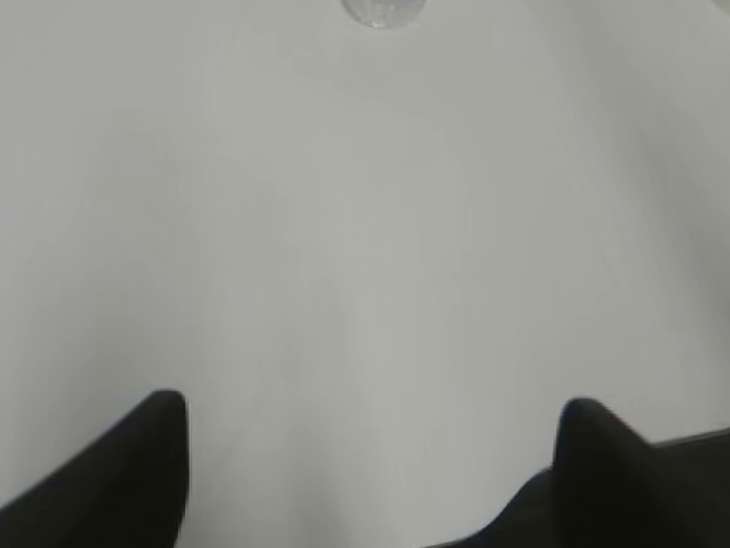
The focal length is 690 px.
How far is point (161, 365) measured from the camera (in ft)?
1.13

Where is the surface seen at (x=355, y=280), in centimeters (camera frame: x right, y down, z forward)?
(-0.5, 0.3, 37.4)

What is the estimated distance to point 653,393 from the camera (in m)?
0.35

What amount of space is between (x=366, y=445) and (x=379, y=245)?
113 millimetres

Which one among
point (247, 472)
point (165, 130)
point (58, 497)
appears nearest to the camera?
point (58, 497)

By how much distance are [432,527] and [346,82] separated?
0.918 feet

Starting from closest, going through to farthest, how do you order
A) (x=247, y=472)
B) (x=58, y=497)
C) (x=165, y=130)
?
(x=58, y=497), (x=247, y=472), (x=165, y=130)

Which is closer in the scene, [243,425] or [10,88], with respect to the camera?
[243,425]

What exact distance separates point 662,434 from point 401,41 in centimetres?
29.9

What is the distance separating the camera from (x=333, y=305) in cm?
36.5

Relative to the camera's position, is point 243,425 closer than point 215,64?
Yes

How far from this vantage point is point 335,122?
1.423 ft

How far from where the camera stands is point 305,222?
15.43 inches

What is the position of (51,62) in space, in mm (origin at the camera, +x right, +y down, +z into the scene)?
(-202, -137, 448)

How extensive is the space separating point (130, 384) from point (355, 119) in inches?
8.23

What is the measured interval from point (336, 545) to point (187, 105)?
0.909 feet

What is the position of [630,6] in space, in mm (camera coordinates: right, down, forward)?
(196, -198, 508)

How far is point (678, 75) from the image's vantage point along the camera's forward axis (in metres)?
0.47

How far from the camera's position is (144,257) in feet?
1.23

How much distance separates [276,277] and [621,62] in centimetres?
28.8

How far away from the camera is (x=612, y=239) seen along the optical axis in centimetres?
39.5

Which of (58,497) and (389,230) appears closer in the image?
(58,497)

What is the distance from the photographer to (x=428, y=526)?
0.31 metres
